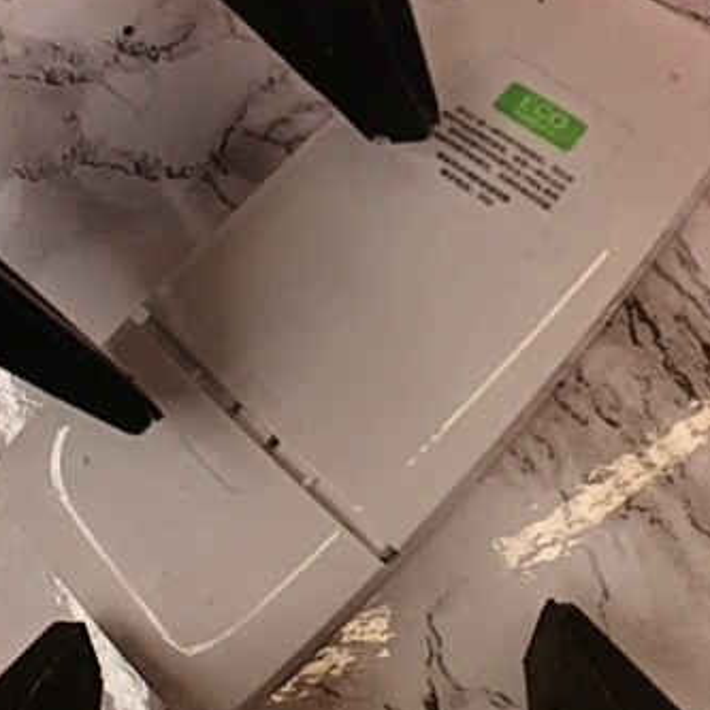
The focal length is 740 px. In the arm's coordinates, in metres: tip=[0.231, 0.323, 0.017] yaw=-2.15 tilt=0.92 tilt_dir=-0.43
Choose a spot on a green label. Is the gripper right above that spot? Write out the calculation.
Green label: pixel (521, 105)
Spot straight below the gripper: (315, 661)
Offset right in the picture: about 0.036 m
Offset up in the picture: about 0.082 m
Picture right, in the arm's axes = (cos(yaw), sin(yaw)) = (cos(-2.15), sin(-2.15)) = (-0.547, -0.837)
Picture up, in the arm's axes = (-sin(yaw), cos(yaw)) = (0.837, -0.547)
Move = offset right * picture right + offset up * picture up = 0.036 * (-0.547, -0.837) + 0.082 * (0.837, -0.547) = (0.049, -0.075) m
Goal = tip + move = (0.231, 0.323) + (0.049, -0.075) = (0.280, 0.248) m
Length of the move = sqrt(0.049^2 + (-0.075)^2) = 0.090 m
Lined up (within 0.02 m)? 0.090 >= 0.02, so no
